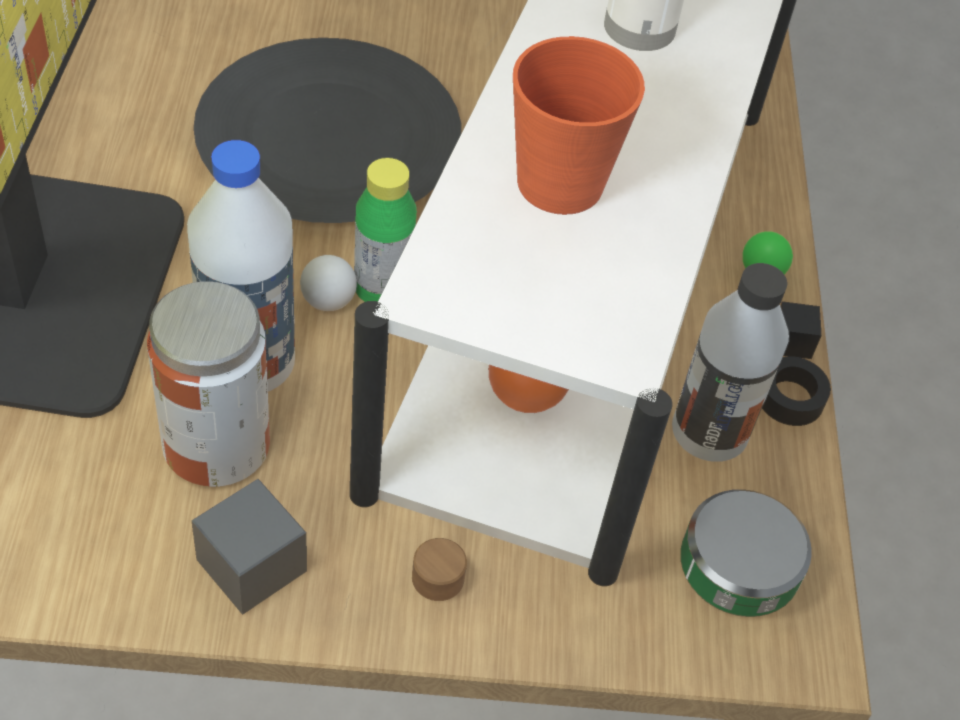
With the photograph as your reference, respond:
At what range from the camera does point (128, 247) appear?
1142 millimetres

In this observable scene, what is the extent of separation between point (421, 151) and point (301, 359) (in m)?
0.235

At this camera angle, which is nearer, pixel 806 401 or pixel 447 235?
pixel 447 235

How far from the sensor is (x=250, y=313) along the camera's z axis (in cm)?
94.4

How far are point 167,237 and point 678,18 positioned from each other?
1.397 feet

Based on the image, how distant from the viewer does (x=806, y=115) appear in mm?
2377

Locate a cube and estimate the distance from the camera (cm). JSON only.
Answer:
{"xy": [802, 329], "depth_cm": 112.4}

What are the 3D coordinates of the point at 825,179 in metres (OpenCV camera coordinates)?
(0.537, -0.280, 2.289)

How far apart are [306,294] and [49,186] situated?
23.9 centimetres

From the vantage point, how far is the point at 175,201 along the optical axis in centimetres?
117.6

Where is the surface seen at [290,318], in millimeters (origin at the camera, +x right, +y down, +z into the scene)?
(-134, -29, 1046)

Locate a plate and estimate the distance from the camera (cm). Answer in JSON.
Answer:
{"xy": [329, 121], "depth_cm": 125.6}

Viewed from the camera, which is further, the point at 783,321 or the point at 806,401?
the point at 806,401

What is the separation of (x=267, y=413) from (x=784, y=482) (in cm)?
37.6

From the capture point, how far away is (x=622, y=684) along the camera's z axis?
3.155ft

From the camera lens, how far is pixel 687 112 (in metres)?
1.011

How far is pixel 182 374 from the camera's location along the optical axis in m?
0.929

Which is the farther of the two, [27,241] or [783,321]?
[27,241]

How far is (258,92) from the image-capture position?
126.5 cm
